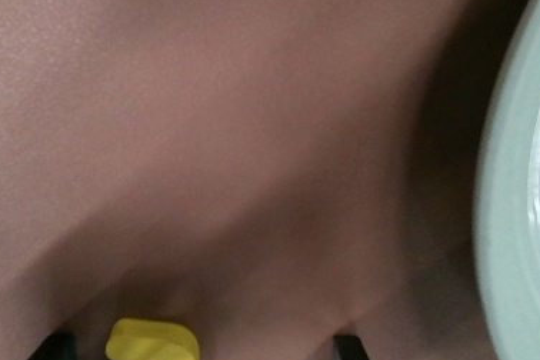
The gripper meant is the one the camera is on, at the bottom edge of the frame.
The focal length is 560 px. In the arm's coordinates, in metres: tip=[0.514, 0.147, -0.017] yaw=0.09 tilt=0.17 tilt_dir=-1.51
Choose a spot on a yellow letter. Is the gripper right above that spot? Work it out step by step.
Yellow letter: at (153, 356)
Spot straight below the gripper: (208, 356)
Error right in the image ≈ -0.013 m
Error up in the image ≈ 0.014 m
Image right, in the arm's axes = (cos(yaw), sin(yaw)) = (cos(0.09), sin(0.09)) = (0.996, 0.090)
Image up, in the arm's axes = (-sin(yaw), cos(yaw)) = (-0.090, 0.996)
Move = error right × image right + error up × image up = -0.013 × (0.996, 0.090) + 0.014 × (-0.090, 0.996) = (-0.014, 0.013) m
Target = tip + move = (0.514, 0.147) + (-0.014, 0.013) = (0.500, 0.160) m
Length of the move = √((-0.014)² + 0.013²) = 0.019 m
Lined up (within 0.02 m)? 0.019 < 0.02, so yes
